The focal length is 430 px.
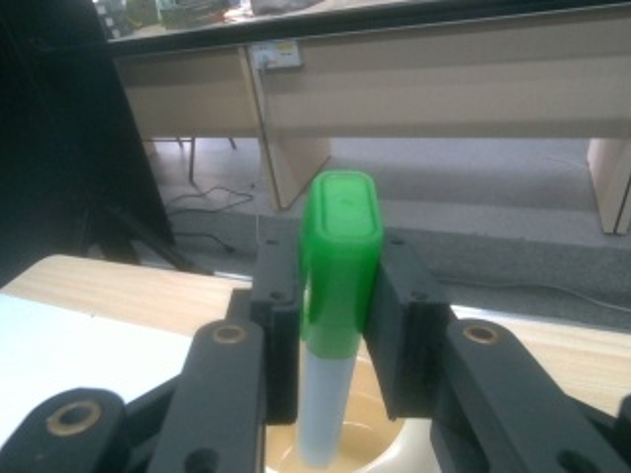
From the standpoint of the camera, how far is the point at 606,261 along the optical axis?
4.409ft

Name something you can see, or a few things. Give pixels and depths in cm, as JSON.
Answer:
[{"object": "green-capped white marker", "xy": [338, 296], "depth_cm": 9.4}]

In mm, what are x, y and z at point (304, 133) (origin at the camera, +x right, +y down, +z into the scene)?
(-41, -381, 1578)

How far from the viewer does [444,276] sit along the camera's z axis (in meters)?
1.531

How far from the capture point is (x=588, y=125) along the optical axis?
1299 mm

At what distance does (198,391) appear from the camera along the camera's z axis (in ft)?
0.188

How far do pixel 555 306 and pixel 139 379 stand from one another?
134.7 centimetres

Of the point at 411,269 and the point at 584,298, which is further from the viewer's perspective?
the point at 584,298

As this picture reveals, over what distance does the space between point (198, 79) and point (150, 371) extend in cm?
143.8

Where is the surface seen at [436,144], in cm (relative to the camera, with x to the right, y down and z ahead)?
(58.7, -44.6, 211.9)

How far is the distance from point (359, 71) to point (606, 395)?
1.258 m

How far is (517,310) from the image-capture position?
136.1cm

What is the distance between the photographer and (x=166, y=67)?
1.568m

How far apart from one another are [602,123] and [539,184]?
1.443 feet

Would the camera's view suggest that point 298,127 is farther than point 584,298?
Yes

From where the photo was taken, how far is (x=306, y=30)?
3.612 feet

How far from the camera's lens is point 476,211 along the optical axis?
63.37 inches

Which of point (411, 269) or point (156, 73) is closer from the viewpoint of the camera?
point (411, 269)
